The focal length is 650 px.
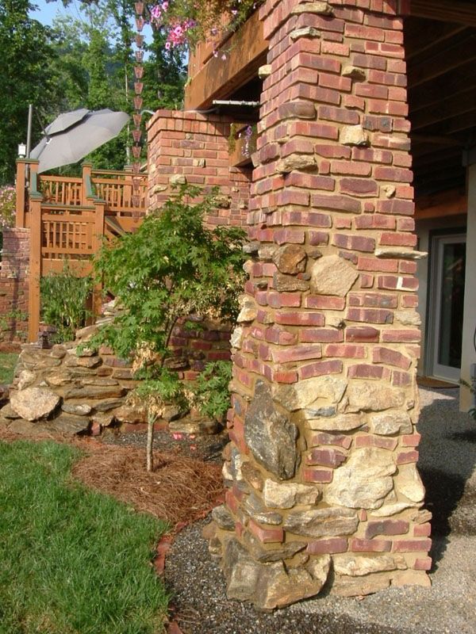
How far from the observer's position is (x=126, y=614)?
2.55 m

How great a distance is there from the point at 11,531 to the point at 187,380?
94.2 inches

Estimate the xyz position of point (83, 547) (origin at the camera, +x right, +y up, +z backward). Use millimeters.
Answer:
(-737, -1100, -3090)

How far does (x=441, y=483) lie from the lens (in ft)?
14.5

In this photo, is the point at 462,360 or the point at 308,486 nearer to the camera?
the point at 308,486

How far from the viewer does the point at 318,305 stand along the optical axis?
2777 millimetres

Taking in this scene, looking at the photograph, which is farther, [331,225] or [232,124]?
[232,124]

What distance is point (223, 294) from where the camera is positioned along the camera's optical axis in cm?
450

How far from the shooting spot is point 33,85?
2178 cm

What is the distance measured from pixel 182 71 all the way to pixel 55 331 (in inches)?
797

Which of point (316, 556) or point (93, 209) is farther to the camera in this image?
point (93, 209)

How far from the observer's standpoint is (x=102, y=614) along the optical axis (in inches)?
98.5

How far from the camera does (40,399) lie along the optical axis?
5.58 m

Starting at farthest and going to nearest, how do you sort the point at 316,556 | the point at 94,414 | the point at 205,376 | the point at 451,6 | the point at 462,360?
1. the point at 462,360
2. the point at 94,414
3. the point at 205,376
4. the point at 451,6
5. the point at 316,556

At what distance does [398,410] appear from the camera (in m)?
2.86

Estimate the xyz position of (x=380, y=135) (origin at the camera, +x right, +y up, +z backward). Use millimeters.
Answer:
(629, 801, -2859)

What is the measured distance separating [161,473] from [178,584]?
1518mm

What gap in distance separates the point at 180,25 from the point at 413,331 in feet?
10.3

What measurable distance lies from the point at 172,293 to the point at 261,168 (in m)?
1.40

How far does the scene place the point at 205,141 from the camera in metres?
5.80

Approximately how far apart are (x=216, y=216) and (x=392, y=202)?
3185 millimetres

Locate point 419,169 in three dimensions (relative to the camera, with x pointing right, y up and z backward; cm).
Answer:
(245, 200, -874)

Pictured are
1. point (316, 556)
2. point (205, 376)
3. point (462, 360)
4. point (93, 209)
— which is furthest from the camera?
point (93, 209)
